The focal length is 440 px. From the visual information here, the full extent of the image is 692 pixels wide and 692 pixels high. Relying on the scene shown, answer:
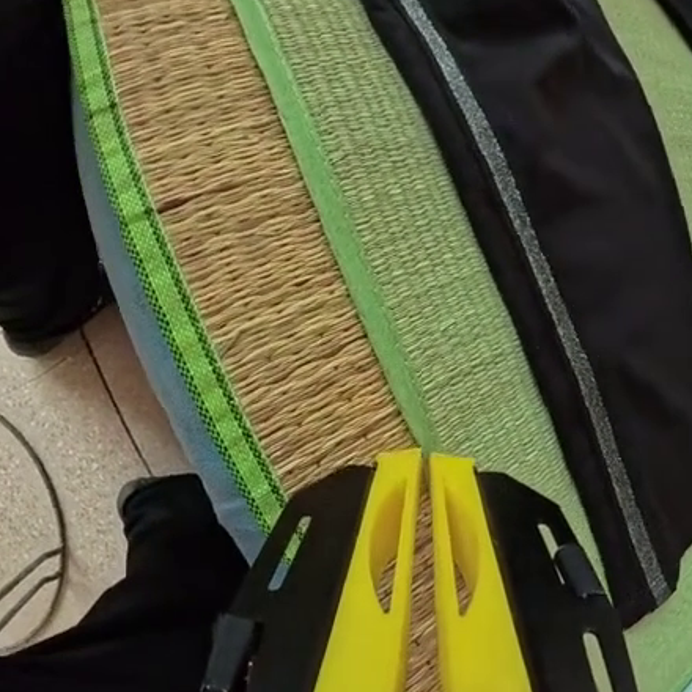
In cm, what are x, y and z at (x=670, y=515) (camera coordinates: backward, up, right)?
(-19.3, -8.8, 18.7)

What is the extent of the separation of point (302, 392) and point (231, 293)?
3.7 centimetres

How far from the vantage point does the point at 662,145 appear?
0.749ft

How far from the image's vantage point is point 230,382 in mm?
130

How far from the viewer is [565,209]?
0.18 m

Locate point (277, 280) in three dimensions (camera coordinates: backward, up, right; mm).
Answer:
(-140, 21, -21)

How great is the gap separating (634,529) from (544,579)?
0.16 metres

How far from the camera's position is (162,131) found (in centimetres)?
13.3

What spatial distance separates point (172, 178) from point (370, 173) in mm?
66

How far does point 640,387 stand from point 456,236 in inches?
4.87

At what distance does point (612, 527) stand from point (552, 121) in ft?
0.65

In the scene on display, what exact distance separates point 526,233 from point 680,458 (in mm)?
161

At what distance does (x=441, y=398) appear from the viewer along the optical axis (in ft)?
0.50

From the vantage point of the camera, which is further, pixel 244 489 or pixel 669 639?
pixel 669 639

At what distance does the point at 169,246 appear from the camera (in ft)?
0.42

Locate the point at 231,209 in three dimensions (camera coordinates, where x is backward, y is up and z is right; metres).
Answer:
(-0.138, 0.043, -0.036)

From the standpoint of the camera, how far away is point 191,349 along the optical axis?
12.8 centimetres

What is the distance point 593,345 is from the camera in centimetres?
18.0

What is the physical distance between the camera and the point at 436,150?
0.17 m

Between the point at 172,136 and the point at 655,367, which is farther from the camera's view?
the point at 655,367
